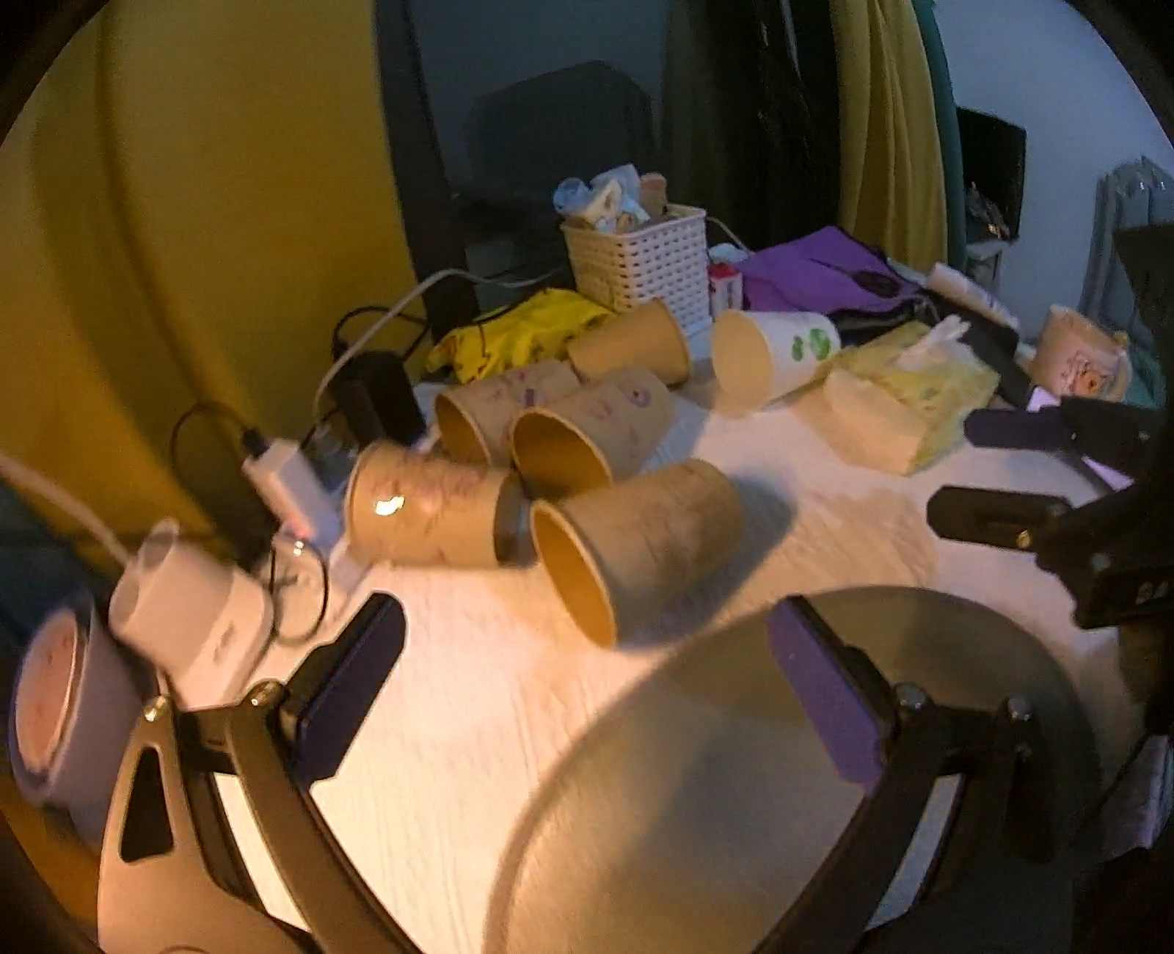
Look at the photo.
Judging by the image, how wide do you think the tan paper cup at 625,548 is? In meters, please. 0.055 meters
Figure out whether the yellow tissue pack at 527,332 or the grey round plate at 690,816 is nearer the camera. The grey round plate
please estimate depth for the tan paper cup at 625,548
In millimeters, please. 167 millimeters
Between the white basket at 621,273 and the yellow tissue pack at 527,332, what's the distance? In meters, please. 0.090 meters
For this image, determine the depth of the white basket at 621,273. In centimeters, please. 33.0 centimeters
